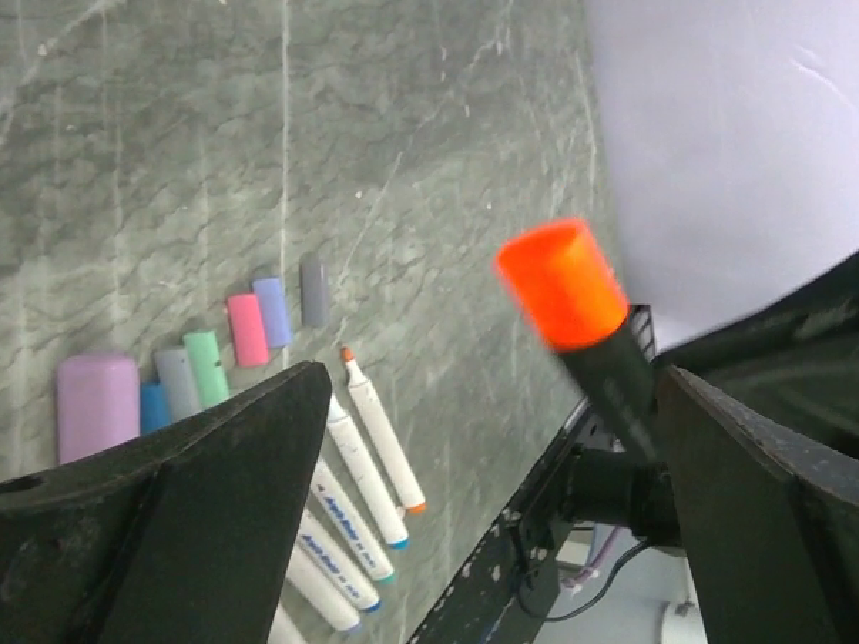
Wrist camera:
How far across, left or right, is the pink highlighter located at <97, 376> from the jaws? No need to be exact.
left: 13 centimetres
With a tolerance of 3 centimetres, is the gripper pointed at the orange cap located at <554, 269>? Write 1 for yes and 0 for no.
1
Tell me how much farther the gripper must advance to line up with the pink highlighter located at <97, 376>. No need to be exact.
2 centimetres
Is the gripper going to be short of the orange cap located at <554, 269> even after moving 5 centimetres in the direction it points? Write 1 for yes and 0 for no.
0
